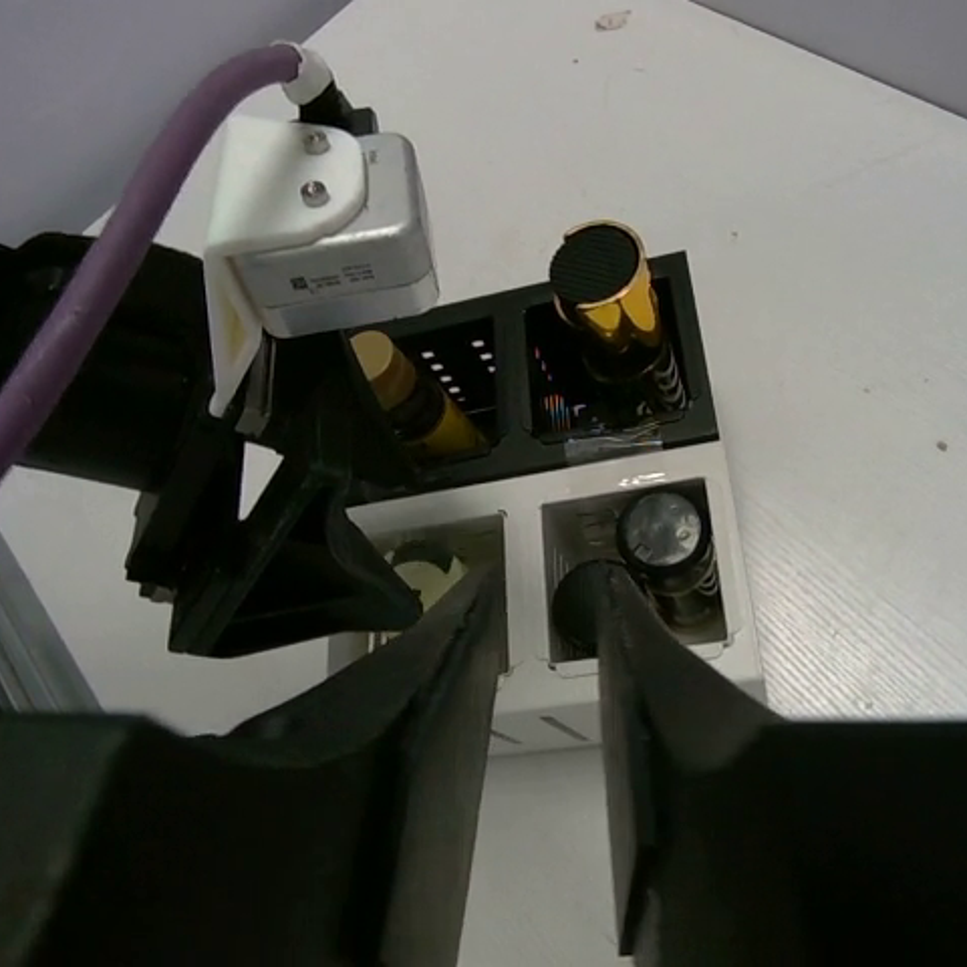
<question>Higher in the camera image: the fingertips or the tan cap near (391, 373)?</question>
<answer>the tan cap near (391, 373)</answer>
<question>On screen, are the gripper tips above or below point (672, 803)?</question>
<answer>above</answer>
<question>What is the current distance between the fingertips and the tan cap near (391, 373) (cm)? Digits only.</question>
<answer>23.1</answer>
